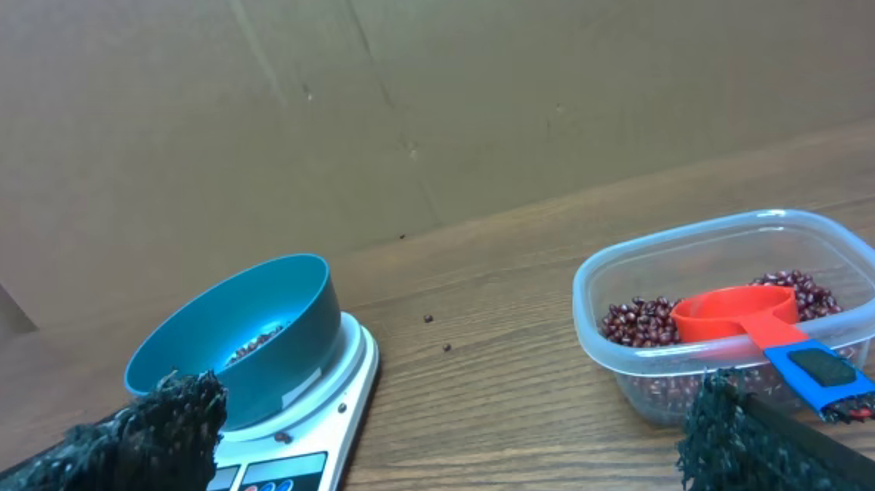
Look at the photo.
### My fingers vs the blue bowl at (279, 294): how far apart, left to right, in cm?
Left by 17.7 cm.

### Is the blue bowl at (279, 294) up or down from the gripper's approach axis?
Down.

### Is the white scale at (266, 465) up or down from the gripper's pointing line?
Down.

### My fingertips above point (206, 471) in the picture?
Yes.

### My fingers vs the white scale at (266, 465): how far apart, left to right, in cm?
Left by 14.0 cm.

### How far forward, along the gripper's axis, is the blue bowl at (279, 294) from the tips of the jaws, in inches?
12.6 in.

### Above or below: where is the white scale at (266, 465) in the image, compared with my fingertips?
Below.

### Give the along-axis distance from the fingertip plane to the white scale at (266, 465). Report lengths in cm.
16.4 cm.

